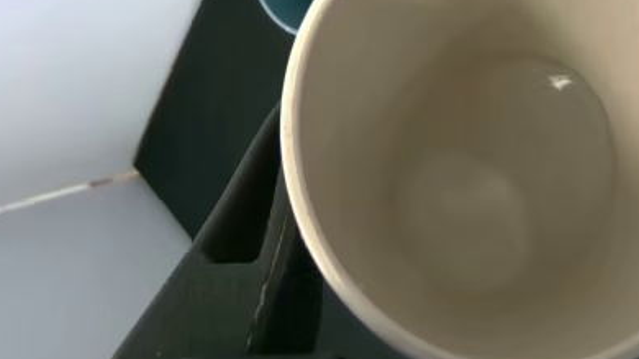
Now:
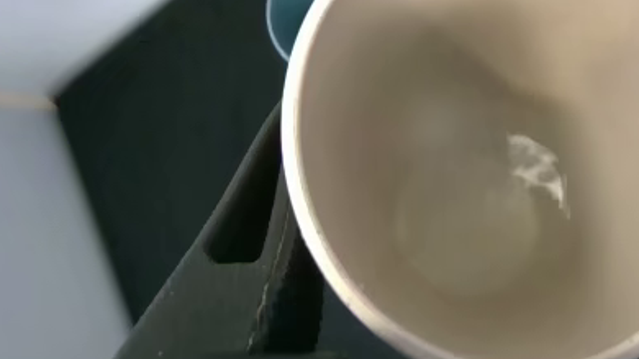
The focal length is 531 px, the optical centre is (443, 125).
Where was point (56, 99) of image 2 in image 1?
[135, 163]
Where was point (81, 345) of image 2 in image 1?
out of view
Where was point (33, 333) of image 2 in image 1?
out of view
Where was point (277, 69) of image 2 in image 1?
hidden
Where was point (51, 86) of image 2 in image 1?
[126, 154]
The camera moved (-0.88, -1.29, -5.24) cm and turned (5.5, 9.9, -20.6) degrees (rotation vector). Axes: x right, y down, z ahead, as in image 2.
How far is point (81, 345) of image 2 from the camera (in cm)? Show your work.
Match in image 1: out of view, so can't triangulate
Estimated depth ~ 42.1 cm
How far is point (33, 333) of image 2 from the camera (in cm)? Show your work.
Match in image 1: out of view, so can't triangulate
Estimated depth ~ 39.7 cm
